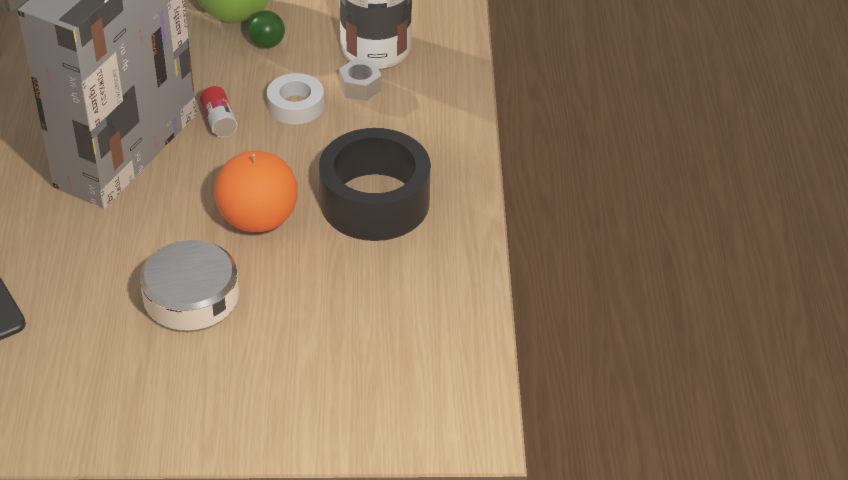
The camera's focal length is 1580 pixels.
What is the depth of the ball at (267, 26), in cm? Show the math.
Actual span ~ 3.8 cm
Opposite edges: (252, 42), (278, 16)
Span in the image = sqrt((278 - 252)**2 + (42 - 16)**2) = 37 px
Distance from the camera = focal length * actual span / span in the image = 1580 * 3.8 / 37 = 162.3 cm
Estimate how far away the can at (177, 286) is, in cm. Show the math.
Actual span ~ 8.3 cm
Opposite edges: (142, 292), (237, 278)
Span in the image = sqrt((237 - 142)**2 + (292 - 278)**2) = 96 px
Distance from the camera = focal length * actual span / span in the image = 1580 * 8.3 / 96 = 136.6 cm
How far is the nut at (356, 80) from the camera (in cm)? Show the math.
Actual span ~ 4.3 cm
Opposite edges: (339, 80), (381, 80)
Span in the image = 381 - 339 = 42 px
Distance from the camera = focal length * actual span / span in the image = 1580 * 4.3 / 42 = 161.8 cm
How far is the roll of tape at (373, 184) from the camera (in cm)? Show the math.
Actual span ~ 10.1 cm
Opposite edges: (319, 184), (429, 184)
Span in the image = 429 - 319 = 110 px
Distance from the camera = focal length * actual span / span in the image = 1580 * 10.1 / 110 = 145.1 cm
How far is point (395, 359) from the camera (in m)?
1.370
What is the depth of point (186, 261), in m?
1.399
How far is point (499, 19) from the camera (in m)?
2.787
